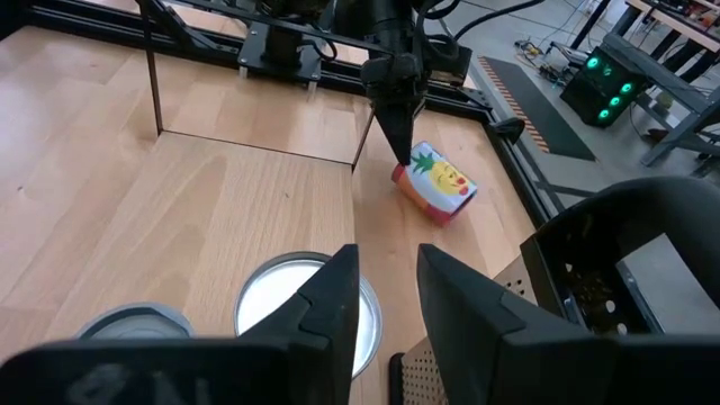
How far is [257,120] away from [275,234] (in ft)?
0.777

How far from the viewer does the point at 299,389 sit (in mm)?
36

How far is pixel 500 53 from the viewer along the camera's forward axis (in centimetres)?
371.9

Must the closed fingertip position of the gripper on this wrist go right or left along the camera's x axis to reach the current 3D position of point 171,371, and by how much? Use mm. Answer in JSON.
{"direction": "left", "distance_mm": 28}

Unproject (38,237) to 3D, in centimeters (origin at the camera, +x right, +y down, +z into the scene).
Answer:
(-26.6, 2.9, 30.1)

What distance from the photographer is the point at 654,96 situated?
3.285 m

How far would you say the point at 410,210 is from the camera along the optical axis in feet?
1.463

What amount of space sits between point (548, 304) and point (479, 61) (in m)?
3.680

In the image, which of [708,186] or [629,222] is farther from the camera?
[629,222]

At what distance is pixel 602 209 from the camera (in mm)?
159

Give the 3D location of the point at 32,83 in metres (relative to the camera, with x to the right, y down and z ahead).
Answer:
(-0.386, -0.141, 0.429)

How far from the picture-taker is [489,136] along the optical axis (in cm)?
62.8

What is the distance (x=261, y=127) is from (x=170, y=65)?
184 mm

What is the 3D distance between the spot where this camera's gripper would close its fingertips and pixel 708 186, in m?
0.125

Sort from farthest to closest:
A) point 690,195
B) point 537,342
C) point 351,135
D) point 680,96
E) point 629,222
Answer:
point 680,96, point 351,135, point 629,222, point 690,195, point 537,342

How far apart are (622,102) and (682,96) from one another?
37.9 cm

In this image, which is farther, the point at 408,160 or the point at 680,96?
the point at 680,96

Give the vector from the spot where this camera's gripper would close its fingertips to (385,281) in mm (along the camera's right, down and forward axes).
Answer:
(16, 60, 255)

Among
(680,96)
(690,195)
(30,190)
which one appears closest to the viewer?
(690,195)

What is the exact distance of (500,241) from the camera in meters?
0.452

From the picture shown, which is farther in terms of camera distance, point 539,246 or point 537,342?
point 539,246

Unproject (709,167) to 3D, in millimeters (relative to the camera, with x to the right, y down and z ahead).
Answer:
(2972, -302, 3061)

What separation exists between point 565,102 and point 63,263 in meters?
3.800

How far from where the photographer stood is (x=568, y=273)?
0.180 m

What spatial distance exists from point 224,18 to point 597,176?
2.607 m

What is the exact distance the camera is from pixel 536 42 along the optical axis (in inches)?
158.46

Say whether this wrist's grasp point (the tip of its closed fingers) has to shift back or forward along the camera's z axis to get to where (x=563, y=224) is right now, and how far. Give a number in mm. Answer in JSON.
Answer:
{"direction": "forward", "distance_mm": 62}
